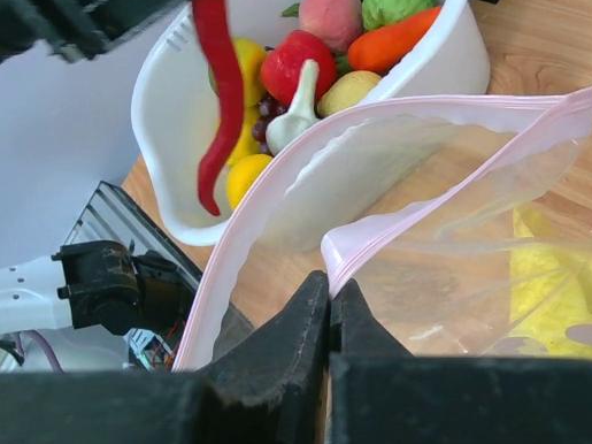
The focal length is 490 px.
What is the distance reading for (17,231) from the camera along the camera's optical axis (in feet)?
2.62

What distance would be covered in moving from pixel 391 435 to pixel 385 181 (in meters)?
0.46

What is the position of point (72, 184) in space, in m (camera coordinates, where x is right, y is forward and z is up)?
(-0.346, 0.817, 0.059)

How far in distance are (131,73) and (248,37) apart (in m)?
0.29

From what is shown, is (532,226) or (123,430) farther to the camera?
(532,226)

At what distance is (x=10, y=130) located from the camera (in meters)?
0.73

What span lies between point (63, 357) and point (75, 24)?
601 millimetres

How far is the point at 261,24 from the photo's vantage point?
1.858 feet

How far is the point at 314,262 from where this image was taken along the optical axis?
52.7 cm

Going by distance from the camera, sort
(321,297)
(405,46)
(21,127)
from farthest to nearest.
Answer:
(21,127) → (405,46) → (321,297)

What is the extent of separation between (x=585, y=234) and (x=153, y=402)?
1.354 ft

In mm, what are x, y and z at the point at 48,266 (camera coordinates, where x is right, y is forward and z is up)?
(-244, 521, -44)

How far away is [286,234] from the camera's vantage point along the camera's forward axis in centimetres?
48.0

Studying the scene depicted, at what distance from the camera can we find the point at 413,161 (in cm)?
48.0

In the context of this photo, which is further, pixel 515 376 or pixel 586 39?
pixel 586 39

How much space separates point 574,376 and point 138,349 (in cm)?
68.3

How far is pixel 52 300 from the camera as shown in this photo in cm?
50.0

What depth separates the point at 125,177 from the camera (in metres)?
0.81

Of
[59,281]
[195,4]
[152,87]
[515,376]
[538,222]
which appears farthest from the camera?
[152,87]

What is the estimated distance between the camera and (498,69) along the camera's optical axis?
1.510 ft

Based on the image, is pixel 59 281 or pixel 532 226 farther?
pixel 59 281

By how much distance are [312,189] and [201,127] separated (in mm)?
225

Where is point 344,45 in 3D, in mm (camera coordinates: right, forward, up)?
(53, 523, 188)
